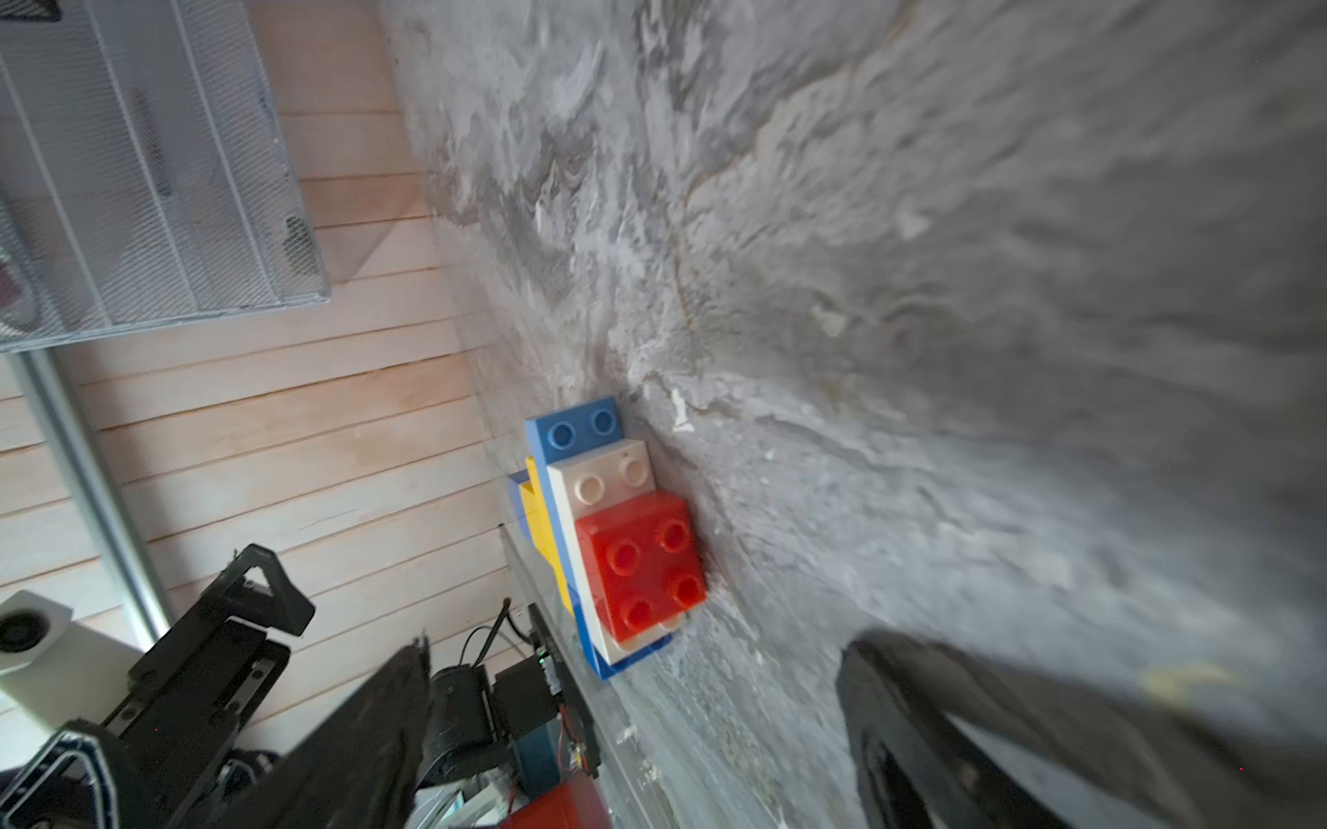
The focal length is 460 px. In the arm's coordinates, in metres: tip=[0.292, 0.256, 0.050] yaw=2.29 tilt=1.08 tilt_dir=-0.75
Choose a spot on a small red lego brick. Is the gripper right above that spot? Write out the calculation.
Small red lego brick: pixel (638, 545)
Spot straight below the gripper: (789, 590)
Gap right in the picture ≈ -0.038 m
Gap up in the picture ≈ -0.011 m, after correcting for the viewing angle (in raw pixels, the point is above the landing spot)
Picture right, in the arm's axes = (cos(yaw), sin(yaw)) = (cos(2.29), sin(2.29)) = (-0.659, 0.752)
Picture up, in the arm's axes = (-sin(yaw), cos(yaw)) = (-0.752, -0.659)
Move = gap right × picture right + gap up × picture up = -0.038 × (-0.659, 0.752) + (-0.011) × (-0.752, -0.659) = (0.033, -0.021) m
Target = tip + move = (0.292, 0.256) + (0.033, -0.021) = (0.325, 0.235) m
Length of the move = √(0.033² + (-0.021)²) = 0.039 m
Lined up (within 0.02 m)? 0.039 ≥ 0.02, so no
